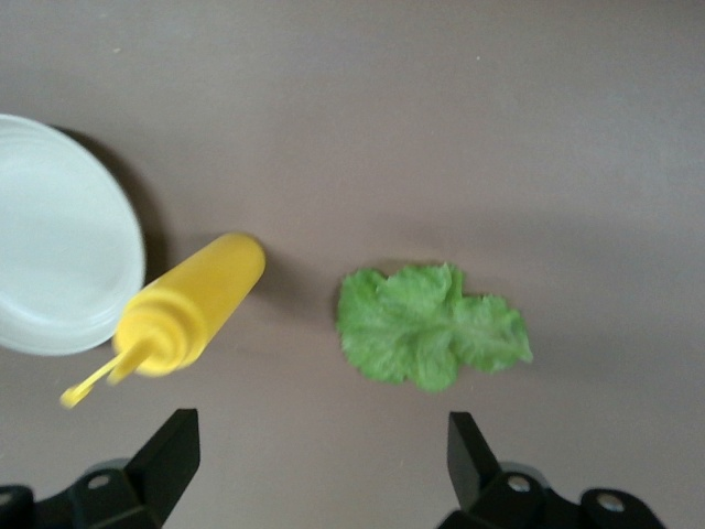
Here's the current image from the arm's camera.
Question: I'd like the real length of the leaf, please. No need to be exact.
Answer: Around 0.16 m long.

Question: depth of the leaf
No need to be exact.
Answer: The depth is 0.35 m.

